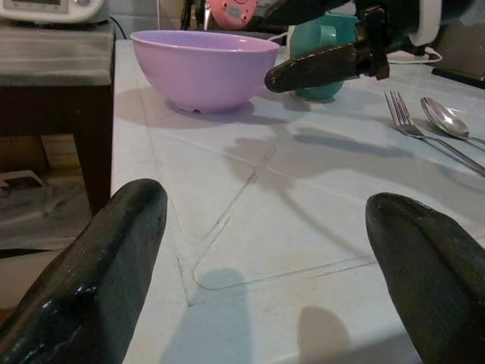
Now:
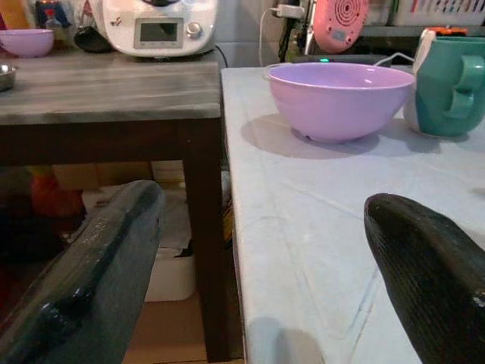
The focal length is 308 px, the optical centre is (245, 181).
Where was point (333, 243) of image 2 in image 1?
[203, 178]
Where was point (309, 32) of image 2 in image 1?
[207, 8]
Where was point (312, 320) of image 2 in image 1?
[173, 233]
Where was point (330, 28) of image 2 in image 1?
[226, 4]
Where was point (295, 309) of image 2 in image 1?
hidden
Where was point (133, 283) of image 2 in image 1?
on the gripper
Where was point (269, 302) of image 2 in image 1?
hidden
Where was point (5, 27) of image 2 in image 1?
out of view
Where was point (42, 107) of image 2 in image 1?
out of view
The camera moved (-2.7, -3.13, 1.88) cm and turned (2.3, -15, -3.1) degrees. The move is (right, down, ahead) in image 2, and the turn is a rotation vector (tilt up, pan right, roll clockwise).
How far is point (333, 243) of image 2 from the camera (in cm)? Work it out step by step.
Match in image 1: (203, 178)
Lens distortion: small
Without the rotation = (203, 178) rotated by (-2.3, 15, 3.1) degrees = (284, 190)
Parallax in y = 190 - 243 = -53 px
Pixels from centre = 190 - 181 = 9 px
Depth = (focal length · move down - pixels from centre · move ahead) / parallax = (308 · (-3.13) - 9 · 1.88) / (-53) = (-964.04 - 16.92) / (-53) = -980.96 / (-53) = 18.5 cm
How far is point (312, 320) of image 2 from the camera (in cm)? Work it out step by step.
Match in image 1: (173, 233)
Lens distortion: small
Without the rotation = (173, 233) rotated by (-2.3, 15, 3.1) degrees = (252, 243)
Parallax in y = 243 - 320 = -77 px
Pixels from centre = 243 - 181 = 62 px
Depth = (focal length · move down - pixels from centre · move ahead) / parallax = (308 · (-3.13) - 62 · 1.88) / (-77) = (-964.04 - 116.56) / (-77) = -1080.6 / (-77) = 14.0 cm
